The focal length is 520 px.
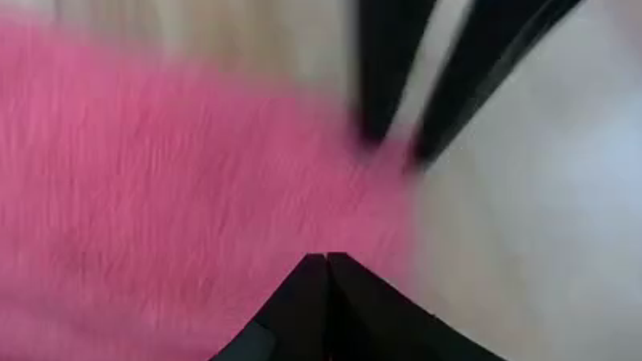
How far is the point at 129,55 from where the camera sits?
175mm

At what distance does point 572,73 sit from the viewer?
20.9cm

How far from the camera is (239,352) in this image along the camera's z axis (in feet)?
0.207

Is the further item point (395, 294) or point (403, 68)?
point (403, 68)

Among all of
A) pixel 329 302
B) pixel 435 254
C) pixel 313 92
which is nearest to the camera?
pixel 329 302

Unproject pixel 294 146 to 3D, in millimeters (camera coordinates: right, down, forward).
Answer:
(-9, -11, 167)

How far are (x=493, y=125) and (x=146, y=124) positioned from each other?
0.118 meters

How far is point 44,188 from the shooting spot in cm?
14.3

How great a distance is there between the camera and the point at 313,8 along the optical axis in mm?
204

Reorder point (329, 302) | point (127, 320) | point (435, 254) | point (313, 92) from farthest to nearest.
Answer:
point (313, 92), point (435, 254), point (127, 320), point (329, 302)

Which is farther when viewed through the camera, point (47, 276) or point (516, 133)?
point (516, 133)

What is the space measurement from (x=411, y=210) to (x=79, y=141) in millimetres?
104

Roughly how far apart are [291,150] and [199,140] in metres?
0.029

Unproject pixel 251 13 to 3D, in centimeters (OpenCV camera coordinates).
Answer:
(-2.7, -6.3, 19.6)

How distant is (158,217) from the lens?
0.477 ft

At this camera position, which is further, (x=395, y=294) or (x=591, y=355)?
(x=591, y=355)

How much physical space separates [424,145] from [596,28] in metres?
0.136

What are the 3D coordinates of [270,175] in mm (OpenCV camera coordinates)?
(-16, -1, 160)

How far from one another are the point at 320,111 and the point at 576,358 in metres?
0.105

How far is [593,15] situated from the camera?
230 mm

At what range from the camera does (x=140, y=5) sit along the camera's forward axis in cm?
18.8

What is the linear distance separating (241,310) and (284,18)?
0.374ft

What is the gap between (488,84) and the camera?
125mm
